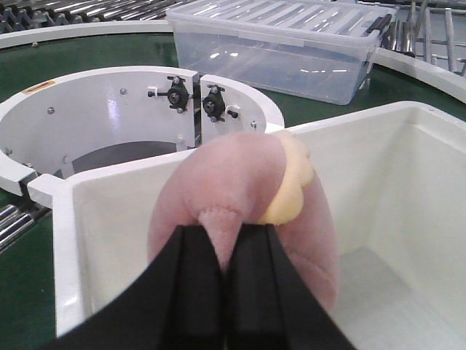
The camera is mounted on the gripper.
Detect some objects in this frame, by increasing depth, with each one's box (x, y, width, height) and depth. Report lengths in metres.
1. white plastic bin: [53, 102, 413, 248]; 0.437 m
2. white plastic bin: [167, 0, 228, 104]; 0.858 m
3. white curved metal frame: [0, 66, 284, 141]; 0.912 m

